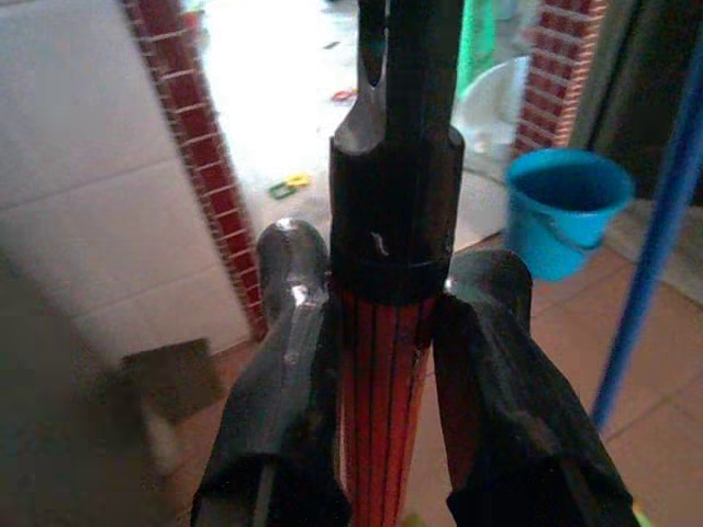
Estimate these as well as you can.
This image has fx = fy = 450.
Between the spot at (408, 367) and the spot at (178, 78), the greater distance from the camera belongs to the spot at (178, 78).
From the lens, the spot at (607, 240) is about 110 centimetres away.
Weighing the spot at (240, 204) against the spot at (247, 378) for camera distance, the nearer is the spot at (247, 378).
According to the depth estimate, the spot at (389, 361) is 9 centimetres from the camera.
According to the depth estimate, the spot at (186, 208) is 72 centimetres from the camera.
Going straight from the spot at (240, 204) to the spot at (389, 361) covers 71 centimetres.
